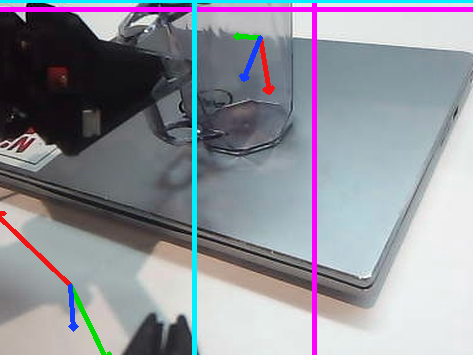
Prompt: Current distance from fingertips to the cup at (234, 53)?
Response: 219 millimetres

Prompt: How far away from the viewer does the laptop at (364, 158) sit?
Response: 327 millimetres

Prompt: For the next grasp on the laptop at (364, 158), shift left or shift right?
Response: right

